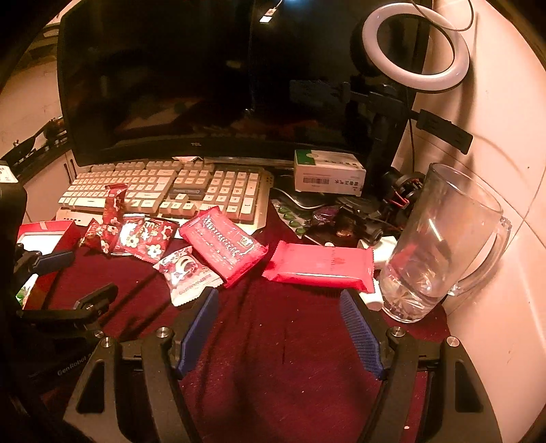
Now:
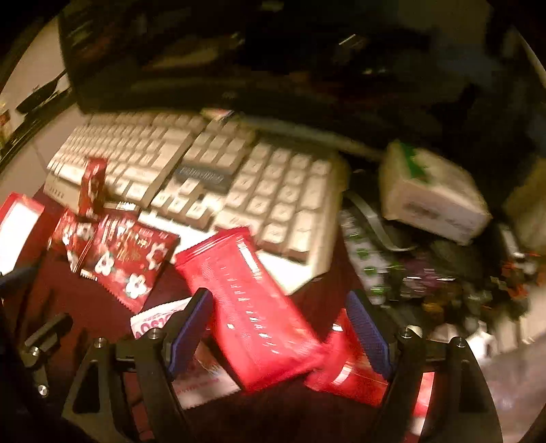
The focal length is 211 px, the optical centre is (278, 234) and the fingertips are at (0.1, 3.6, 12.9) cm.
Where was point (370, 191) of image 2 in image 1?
[289, 184]
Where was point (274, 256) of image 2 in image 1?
[234, 221]
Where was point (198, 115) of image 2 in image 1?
[176, 160]
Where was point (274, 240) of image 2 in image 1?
[232, 211]
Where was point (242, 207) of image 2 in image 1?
[212, 201]
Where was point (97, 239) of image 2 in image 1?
[122, 233]
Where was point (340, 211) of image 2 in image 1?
[270, 197]
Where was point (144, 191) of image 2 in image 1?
[153, 202]
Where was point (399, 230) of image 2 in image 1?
[311, 198]
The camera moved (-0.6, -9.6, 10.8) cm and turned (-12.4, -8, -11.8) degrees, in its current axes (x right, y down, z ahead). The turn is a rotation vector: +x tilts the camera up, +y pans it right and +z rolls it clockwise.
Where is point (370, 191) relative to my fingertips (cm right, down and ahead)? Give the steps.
In image 1: (289, 184)
Lens distortion: small
Without the rotation = (289, 184) rotated by (12.4, 8, 11.8) degrees = (337, 138)
Shift in y = 138 - 191 = -53 px
Pixels from centre = 138 - 234 = -96 px
Depth = (focal length * move down - pixels from centre * move ahead) / shift = (211 * (-9.6) - (-96) * 10.8) / (-53) = (-2025.6 - (-1036.8)) / (-53) = -988.8 / (-53) = 18.7 cm
Right of the camera ≈ 9.0 cm
Down from the camera ≈ -4.2 cm
From the fingertips = (right, down, depth) - fingertips = (9.0, -4.2, 18.7) - (0.1, 3.6, 12.9) = (8.9, -7.8, 5.8) cm
Is that point where the fingertips would close? no
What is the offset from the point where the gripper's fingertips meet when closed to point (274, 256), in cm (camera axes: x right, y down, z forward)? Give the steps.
In image 1: (234, 221)
Lens distortion: small
Without the rotation = (234, 221) rotated by (12.4, 8, 11.8) degrees = (271, 169)
Shift in y = 169 - 256 = -87 px
Pixels from centre = 169 - 234 = -65 px
Depth = (focal length * move down - pixels from centre * move ahead) / shift = (211 * (-9.6) - (-65) * 10.8) / (-87) = (-2025.6 - (-702)) / (-87) = -1323.6 / (-87) = 15.2 cm
Right of the camera = (x - centre x) * depth / focal length = (274 - 278) * 15.2 / 211 = -0.3 cm
Down from the camera = (y - centre y) * depth / focal length = (256 - 234) * 15.2 / 211 = 1.6 cm
From the fingertips = (right, down, depth) - fingertips = (-0.3, 1.6, 15.2) - (0.1, 3.6, 12.9) = (-0.4, -2.0, 2.3) cm
Is that point where the fingertips would close? no
